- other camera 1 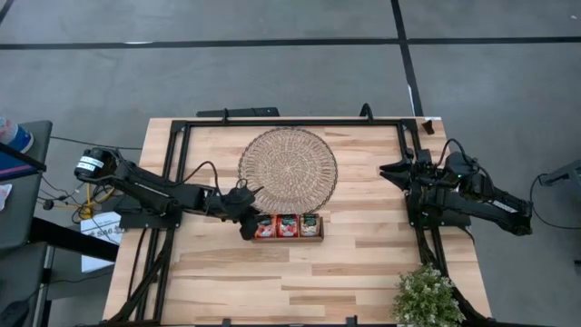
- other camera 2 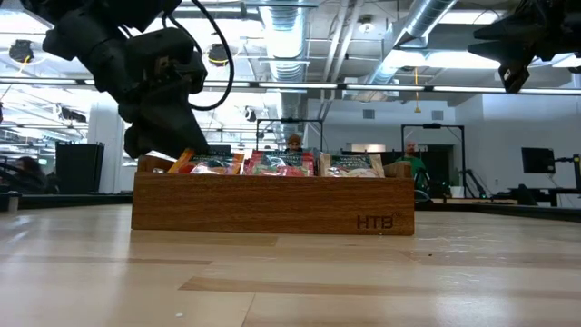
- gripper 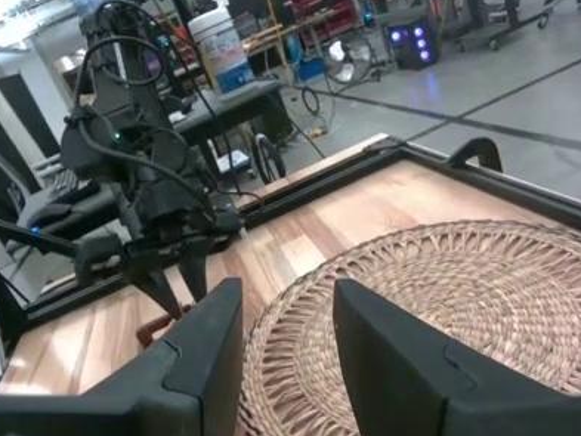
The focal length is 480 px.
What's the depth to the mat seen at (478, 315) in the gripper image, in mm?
456 millimeters

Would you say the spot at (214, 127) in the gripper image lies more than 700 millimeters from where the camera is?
yes

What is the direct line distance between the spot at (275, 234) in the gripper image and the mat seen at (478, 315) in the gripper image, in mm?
380 millimeters

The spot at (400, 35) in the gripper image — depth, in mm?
5244 millimeters

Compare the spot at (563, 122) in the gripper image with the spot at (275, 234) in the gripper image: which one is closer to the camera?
the spot at (275, 234) in the gripper image

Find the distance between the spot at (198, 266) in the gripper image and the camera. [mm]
535 millimeters

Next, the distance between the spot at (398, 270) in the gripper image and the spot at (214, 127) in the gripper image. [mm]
757 millimeters

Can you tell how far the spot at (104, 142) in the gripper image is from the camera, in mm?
480 millimeters

